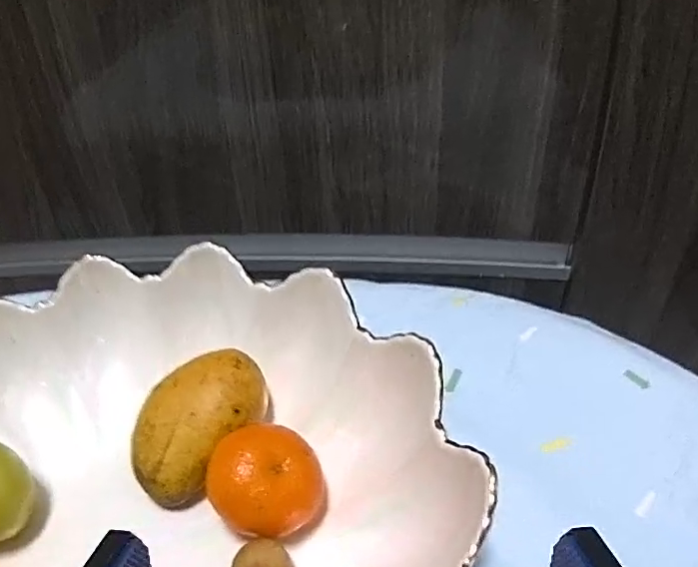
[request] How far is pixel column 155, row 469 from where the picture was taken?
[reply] 0.245 meters
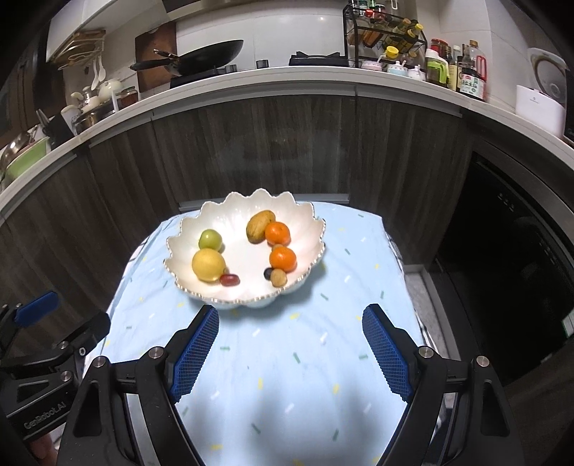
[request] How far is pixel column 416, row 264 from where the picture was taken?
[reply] 0.864 meters
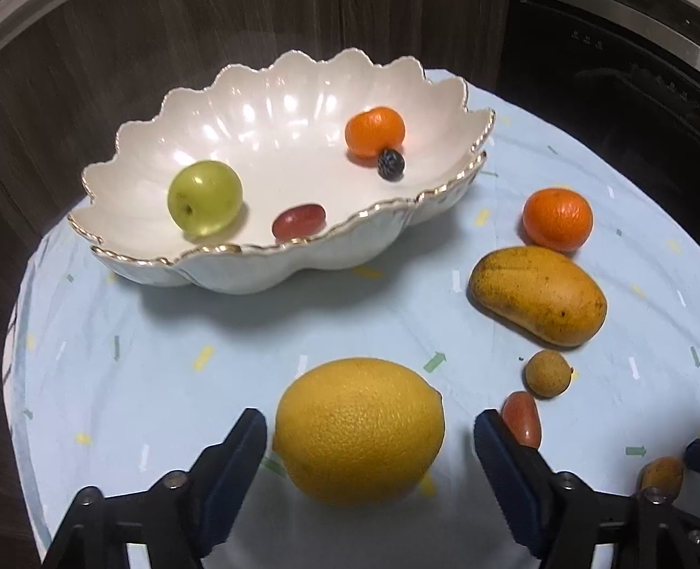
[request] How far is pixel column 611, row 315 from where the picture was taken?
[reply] 0.158 meters
